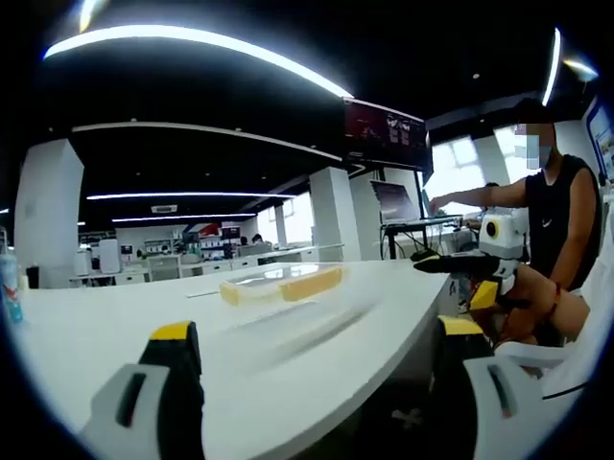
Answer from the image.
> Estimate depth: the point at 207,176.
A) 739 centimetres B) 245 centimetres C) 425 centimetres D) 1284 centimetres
C
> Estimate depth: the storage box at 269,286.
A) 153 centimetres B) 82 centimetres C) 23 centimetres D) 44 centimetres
C
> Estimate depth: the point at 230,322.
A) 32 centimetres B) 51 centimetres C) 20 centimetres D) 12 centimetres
A
